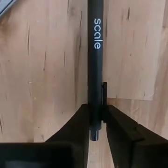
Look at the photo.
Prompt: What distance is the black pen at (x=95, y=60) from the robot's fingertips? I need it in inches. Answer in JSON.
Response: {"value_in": 1.5}

